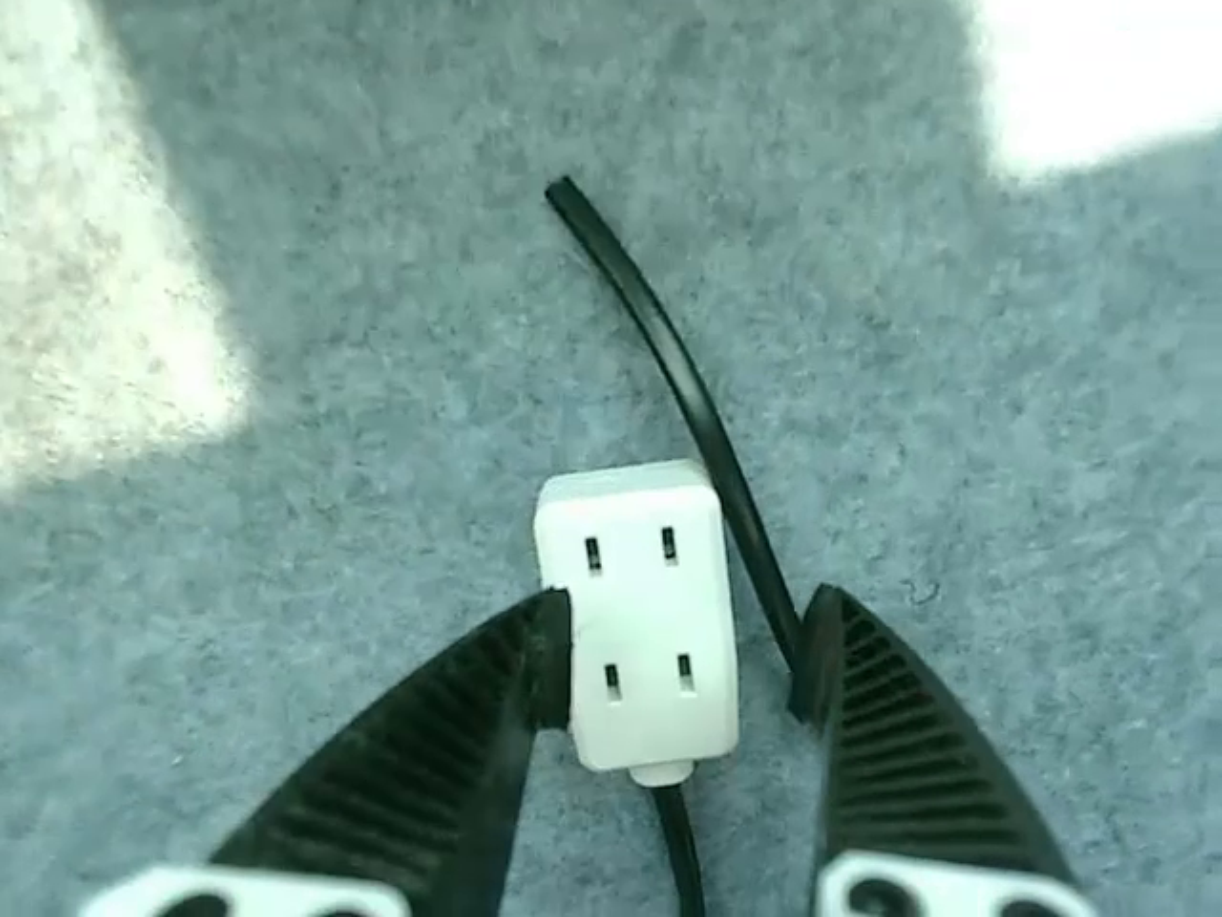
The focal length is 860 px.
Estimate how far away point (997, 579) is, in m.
0.169
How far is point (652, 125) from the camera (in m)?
0.152
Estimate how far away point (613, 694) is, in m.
0.149
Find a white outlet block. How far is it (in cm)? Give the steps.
Location: (631, 553)
Edge pixels: (620, 468), (664, 784)
Size in pixels = sqrt((664 - 620)^2 + (784 - 468)^2) = 319 px
Physical size ≈ 5.7 cm
Depth = focal length * physical size / size in pixels = 860 * 5.7 / 319 = 15.4 cm
